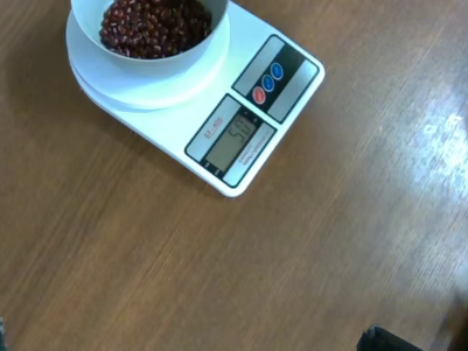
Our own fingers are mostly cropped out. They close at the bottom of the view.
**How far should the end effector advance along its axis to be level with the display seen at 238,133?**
257 mm.

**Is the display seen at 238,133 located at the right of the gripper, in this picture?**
Yes.

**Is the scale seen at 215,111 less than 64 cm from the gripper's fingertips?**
Yes.

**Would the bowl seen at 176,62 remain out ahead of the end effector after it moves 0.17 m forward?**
Yes.

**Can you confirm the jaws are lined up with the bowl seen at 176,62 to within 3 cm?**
No.

